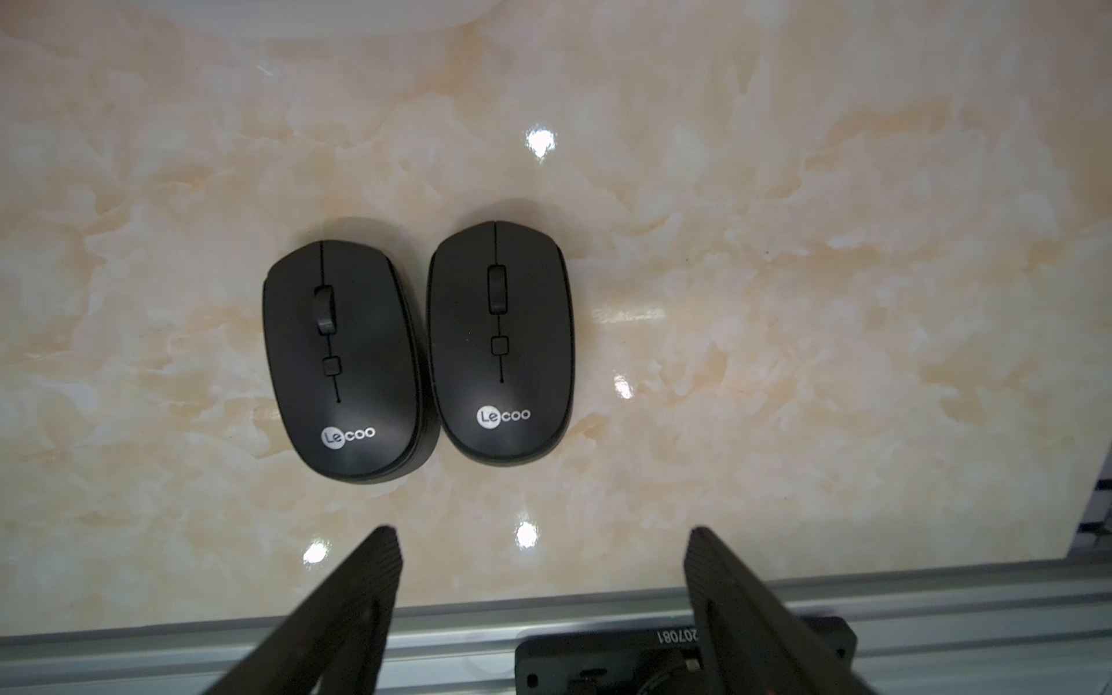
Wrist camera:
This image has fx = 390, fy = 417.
**With columns numbered from the right edge, is the column shift that would bring the black mouse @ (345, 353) to the centre negative or positive?**
negative

**Would tapping the black mouse from the right move it closer to the middle of the image?**
no

